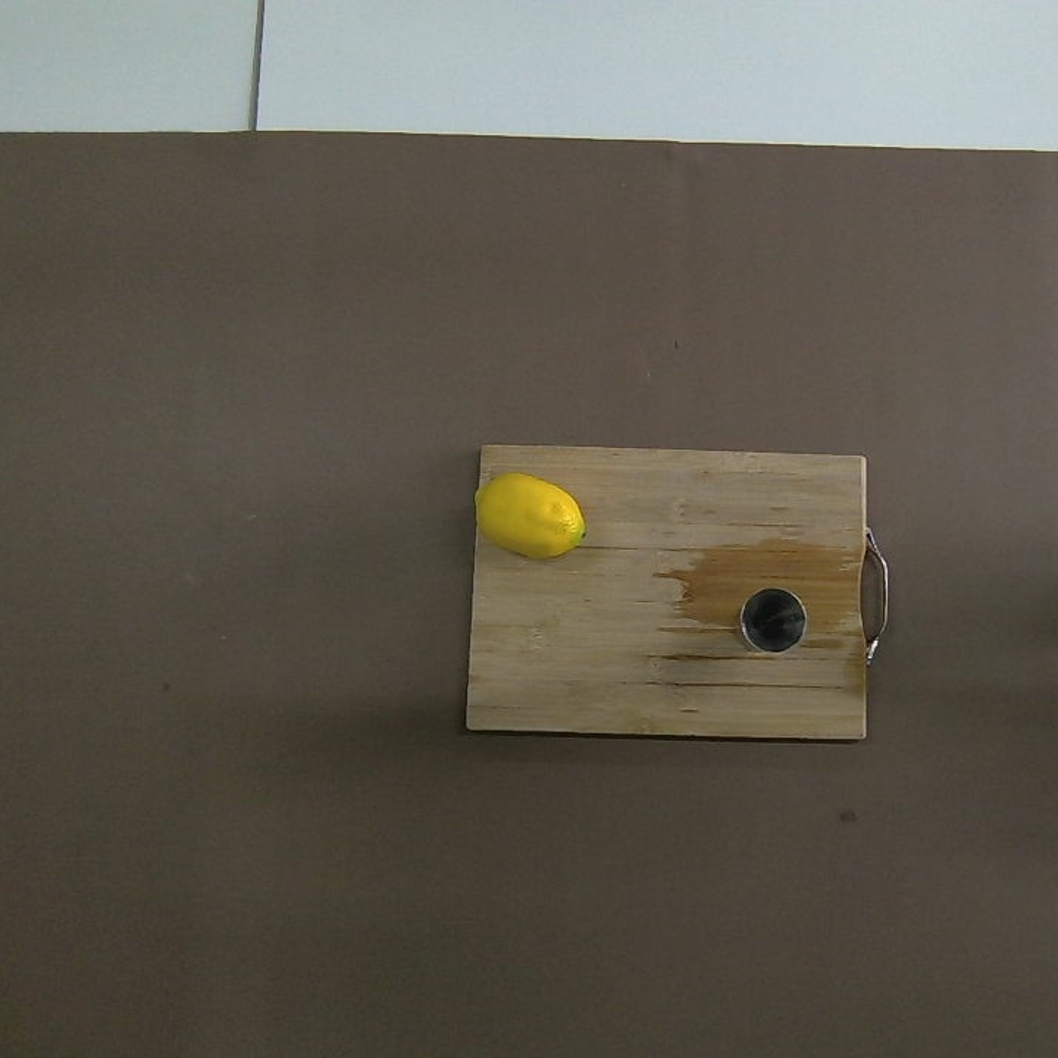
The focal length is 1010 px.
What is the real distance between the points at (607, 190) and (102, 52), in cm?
49.2
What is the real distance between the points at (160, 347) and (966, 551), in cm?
73.7
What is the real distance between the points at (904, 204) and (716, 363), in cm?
23.2
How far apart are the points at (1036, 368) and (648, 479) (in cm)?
36.3
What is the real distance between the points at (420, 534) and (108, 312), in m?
0.347
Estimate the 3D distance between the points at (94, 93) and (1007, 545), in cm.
93.3
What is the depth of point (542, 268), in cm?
91.7
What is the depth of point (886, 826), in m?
0.851
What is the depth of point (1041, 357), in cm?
90.3
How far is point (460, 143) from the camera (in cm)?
92.6
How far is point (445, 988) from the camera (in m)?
0.824
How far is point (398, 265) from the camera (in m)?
0.914
